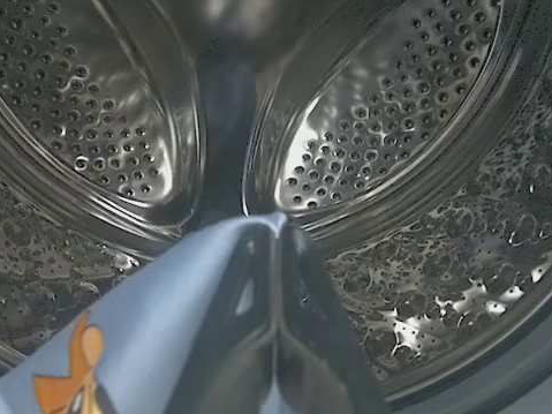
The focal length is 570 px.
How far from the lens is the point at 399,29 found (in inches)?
18.18

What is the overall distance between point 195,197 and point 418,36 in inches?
9.79

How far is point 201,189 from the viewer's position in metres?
0.533

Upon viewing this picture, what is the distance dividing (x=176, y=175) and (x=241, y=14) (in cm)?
16.5

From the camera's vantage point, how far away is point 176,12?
44.4cm

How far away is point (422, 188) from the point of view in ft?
1.744

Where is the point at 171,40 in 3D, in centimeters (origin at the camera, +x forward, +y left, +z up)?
(46.0, 8.8, 13.7)

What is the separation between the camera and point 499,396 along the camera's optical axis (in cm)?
25.1

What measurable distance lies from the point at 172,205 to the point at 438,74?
27.3 cm

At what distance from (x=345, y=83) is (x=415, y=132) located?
8.4 cm

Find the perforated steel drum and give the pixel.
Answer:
[74,99]

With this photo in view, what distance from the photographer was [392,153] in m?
0.528

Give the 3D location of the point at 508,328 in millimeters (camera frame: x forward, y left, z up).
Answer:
(264, -108, -57)

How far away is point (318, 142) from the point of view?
0.518 metres

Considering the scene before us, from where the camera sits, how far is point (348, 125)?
511mm
